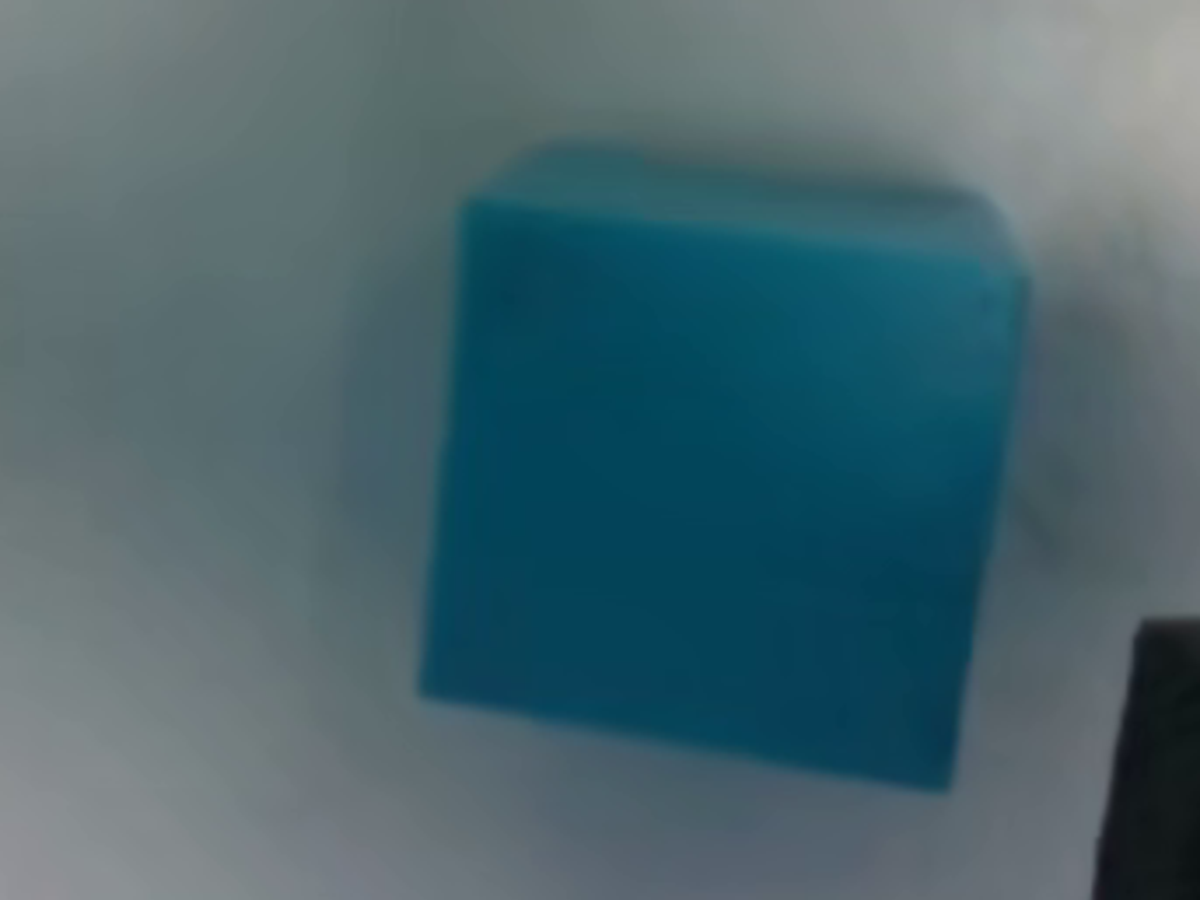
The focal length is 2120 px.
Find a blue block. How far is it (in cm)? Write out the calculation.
Pixel: (739, 390)
Edges: (454, 428), (995, 497)
Apparent size = √((995 - 454)² + (497 - 428)²) = 545 px
Physical size ≈ 4.0 cm
Depth = focal length × physical size / apparent size = 2120 × 4.0 / 545 = 15.6 cm
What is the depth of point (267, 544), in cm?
20.7
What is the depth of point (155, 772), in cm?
21.4
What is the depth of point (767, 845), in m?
0.200
